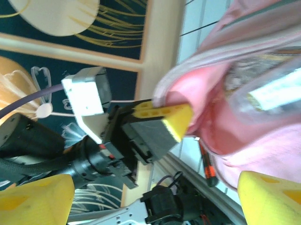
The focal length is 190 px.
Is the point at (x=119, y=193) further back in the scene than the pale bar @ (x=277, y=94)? Yes
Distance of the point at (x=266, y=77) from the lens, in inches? Roughly 6.8 inches.
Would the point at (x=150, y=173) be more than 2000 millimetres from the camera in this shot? No
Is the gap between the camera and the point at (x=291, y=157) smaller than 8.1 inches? Yes
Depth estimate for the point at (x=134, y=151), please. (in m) The depth is 0.216 metres.
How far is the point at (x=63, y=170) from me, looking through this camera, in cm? 22.2 centimetres, roughly.
